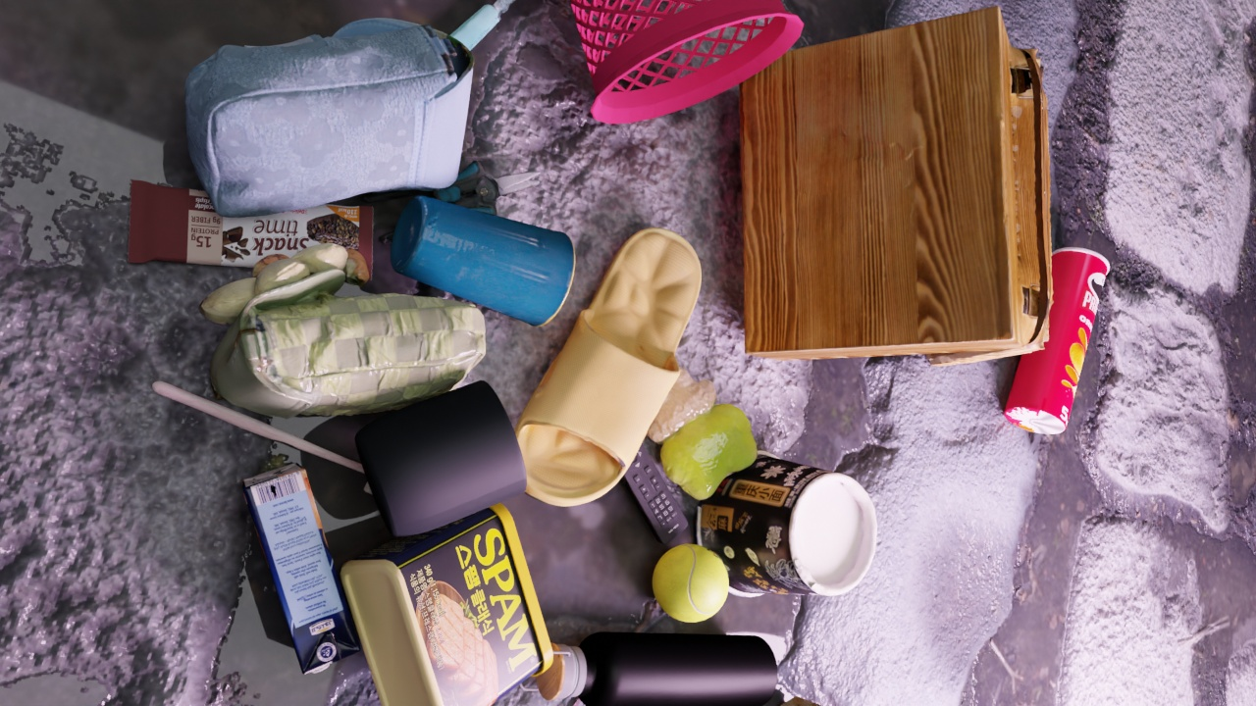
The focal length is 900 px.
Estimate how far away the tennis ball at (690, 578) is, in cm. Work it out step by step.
Edges: (689, 543), (689, 623)
Real span ≈ 6.8 cm
Span in pixels = 623 - 543 = 80 px
Distance = focal length × real span / span in pixels = 900 × 6.8 / 80 = 76.5 cm
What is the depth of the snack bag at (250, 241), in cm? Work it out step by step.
Edges: (128, 221), (372, 233)
Real span ≈ 17.0 cm
Span in pixels = √((372 - 128)² + (233 - 221)²) = 244 px
Distance = focal length × real span / span in pixels = 900 × 17.0 / 244 = 62.7 cm
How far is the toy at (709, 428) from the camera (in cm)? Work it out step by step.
Edges: (669, 393), (750, 465)
Real span ≈ 9.6 cm
Span in pixels = √((750 - 669)² + (465 - 393)²) = 108 px
Distance = focal length × real span / span in pixels = 900 × 9.6 / 108 = 80.0 cm
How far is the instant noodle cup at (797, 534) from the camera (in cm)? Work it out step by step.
Edges: (695, 525), (877, 525)
Real span ≈ 16.3 cm
Span in pixels = 877 - 695 = 182 px
Distance = focal length × real span / span in pixels = 900 × 16.3 / 182 = 80.6 cm
